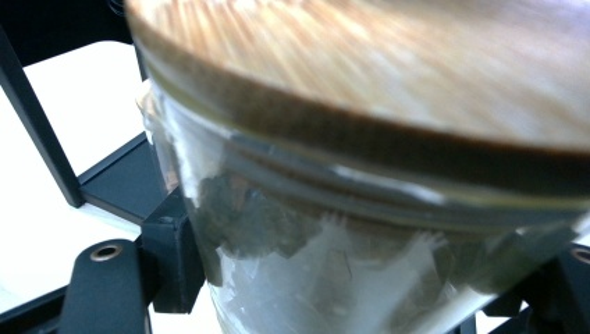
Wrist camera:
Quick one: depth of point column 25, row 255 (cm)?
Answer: Looks like 20.6 cm.
